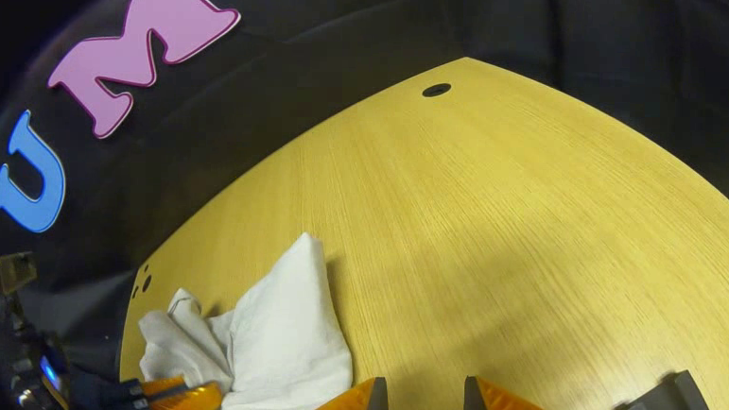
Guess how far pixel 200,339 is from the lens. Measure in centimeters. 30.6 cm
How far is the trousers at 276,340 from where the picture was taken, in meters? 0.253 m
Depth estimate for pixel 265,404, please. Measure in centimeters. 21.6 cm
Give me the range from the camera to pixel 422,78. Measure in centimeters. 60.7 cm
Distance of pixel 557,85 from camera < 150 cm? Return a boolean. true
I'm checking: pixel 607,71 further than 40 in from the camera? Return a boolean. false
